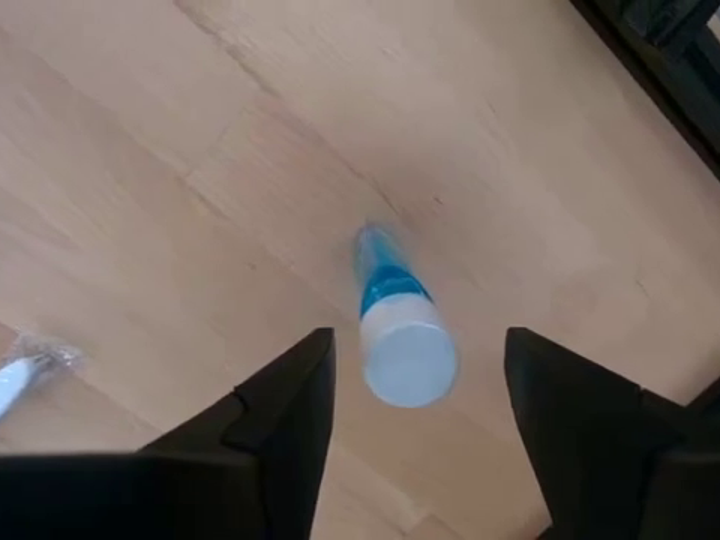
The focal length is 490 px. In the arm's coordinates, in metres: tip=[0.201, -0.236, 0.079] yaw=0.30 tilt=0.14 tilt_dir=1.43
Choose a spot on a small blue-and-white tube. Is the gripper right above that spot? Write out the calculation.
Small blue-and-white tube: at (398, 330)
Spot straight below the gripper: (425, 343)
Error right in the picture: about -0.005 m
Error up in the picture: about 0.003 m
Picture right, in the arm's axes = (cos(yaw), sin(yaw)) = (cos(0.30), sin(0.30)) = (0.955, 0.296)
Picture up, in the arm's axes = (-sin(yaw), cos(yaw)) = (-0.296, 0.955)
Move = error right * picture right + error up * picture up = -0.005 * (0.955, 0.296) + 0.003 * (-0.296, 0.955) = (-0.006, 0.001) m
Target = tip + move = (0.201, -0.236) + (-0.006, 0.001) = (0.195, -0.235) m
Distance to move = sqrt((-0.006)^2 + 0.001^2) = 0.006 m
Lined up (within 0.02 m)? 0.006 < 0.02, so yes
